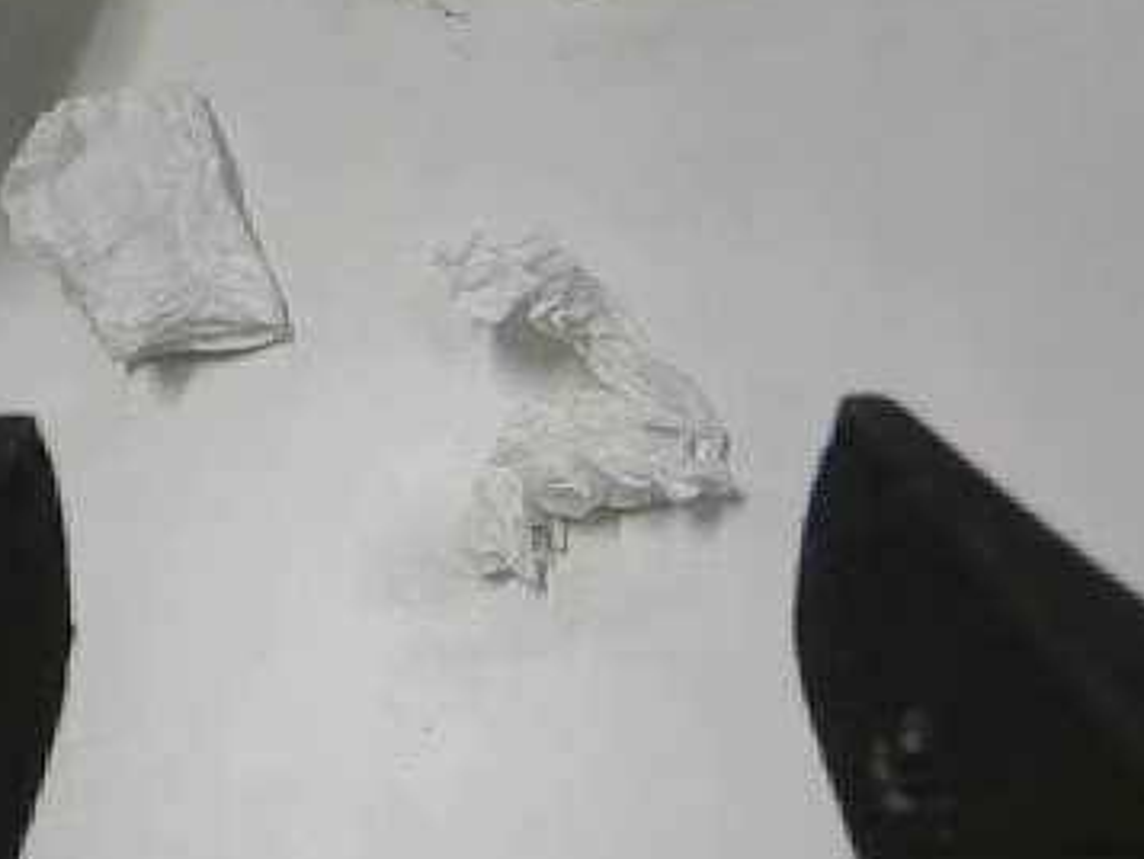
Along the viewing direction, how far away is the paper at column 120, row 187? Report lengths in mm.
Depth: 396 mm.
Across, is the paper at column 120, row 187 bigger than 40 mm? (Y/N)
Y.
